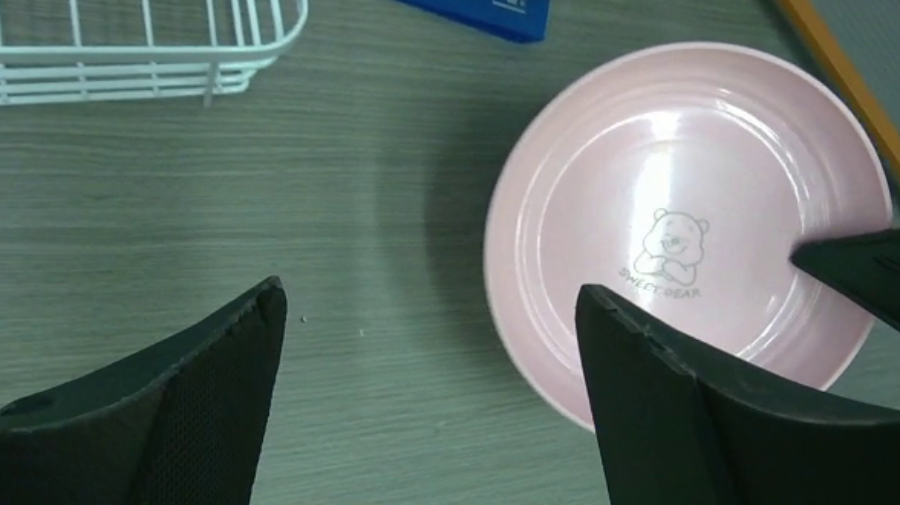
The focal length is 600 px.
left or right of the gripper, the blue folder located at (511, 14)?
right

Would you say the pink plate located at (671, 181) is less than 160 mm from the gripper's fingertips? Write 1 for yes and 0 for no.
0

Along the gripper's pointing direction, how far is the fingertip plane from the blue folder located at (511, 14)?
~10.2 in

